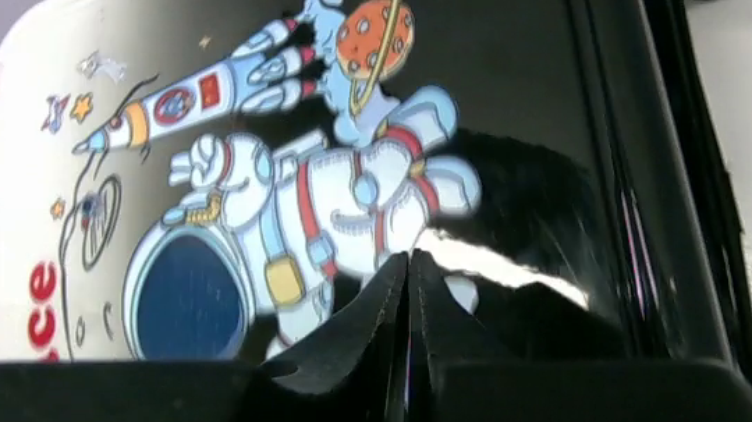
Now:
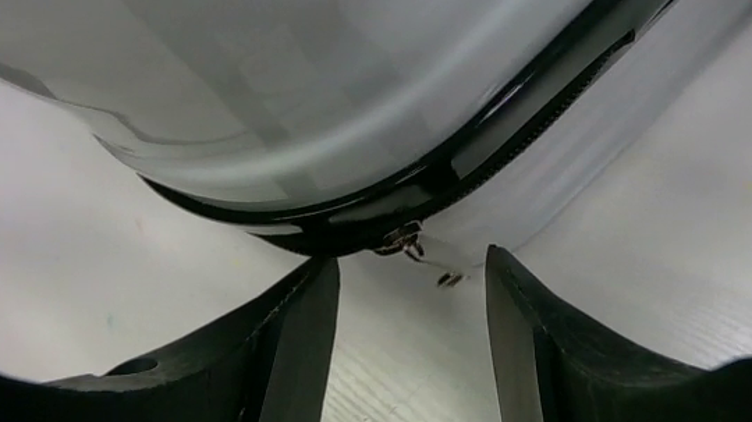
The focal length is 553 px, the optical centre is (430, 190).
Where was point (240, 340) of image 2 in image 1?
on the gripper
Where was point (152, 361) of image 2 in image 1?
on the gripper
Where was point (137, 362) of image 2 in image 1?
on the gripper
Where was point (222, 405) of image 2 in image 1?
on the gripper
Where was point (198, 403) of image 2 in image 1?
on the gripper
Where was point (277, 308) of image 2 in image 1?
on the gripper
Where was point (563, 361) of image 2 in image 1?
on the gripper
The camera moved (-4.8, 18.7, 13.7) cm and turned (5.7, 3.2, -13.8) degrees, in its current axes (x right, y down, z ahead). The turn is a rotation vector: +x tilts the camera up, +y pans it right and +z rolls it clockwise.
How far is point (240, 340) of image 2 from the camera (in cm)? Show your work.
Match in image 1: it moves with the camera, so can't triangulate
Depth ≈ 8.6 cm
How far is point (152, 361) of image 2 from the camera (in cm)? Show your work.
Match in image 1: it moves with the camera, so can't triangulate
Depth ≈ 7.7 cm
